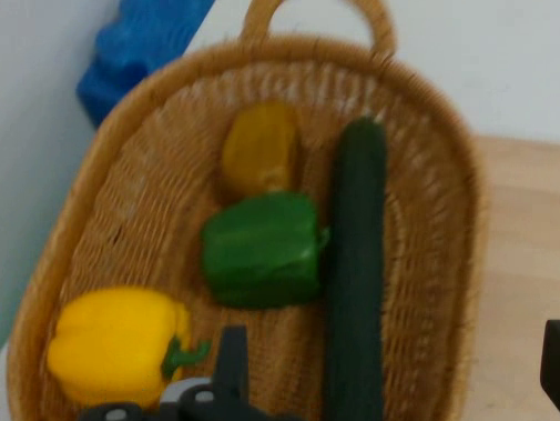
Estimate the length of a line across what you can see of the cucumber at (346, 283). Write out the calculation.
True size: about 3.5 cm
Edges: (326, 283), (382, 284)
Apparent size = sqrt((382 - 326)^2 + (284 - 283)^2) = 56 px
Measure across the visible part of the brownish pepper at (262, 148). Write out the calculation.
True size: about 5.7 cm
Edges: (222, 151), (301, 146)
Apparent size = sqrt((301 - 222)^2 + (151 - 146)^2) = 79 px
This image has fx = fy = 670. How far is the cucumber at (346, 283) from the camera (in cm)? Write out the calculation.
Distance = focal length * true size / apparent size = 670 * 3.5 / 56 = 41.9 cm
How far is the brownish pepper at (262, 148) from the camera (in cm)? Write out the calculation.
Distance = focal length * true size / apparent size = 670 * 5.7 / 79 = 48.3 cm
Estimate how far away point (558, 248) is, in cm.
48.1
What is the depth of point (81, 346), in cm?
39.0
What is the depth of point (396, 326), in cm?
45.0
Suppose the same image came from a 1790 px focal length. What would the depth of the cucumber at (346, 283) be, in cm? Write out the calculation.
Distance = focal length * true size / apparent size = 1790 * 3.5 / 56 = 111.9 cm
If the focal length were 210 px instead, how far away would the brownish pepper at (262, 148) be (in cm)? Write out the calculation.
Distance = focal length * true size / apparent size = 210 * 5.7 / 79 = 15.2 cm
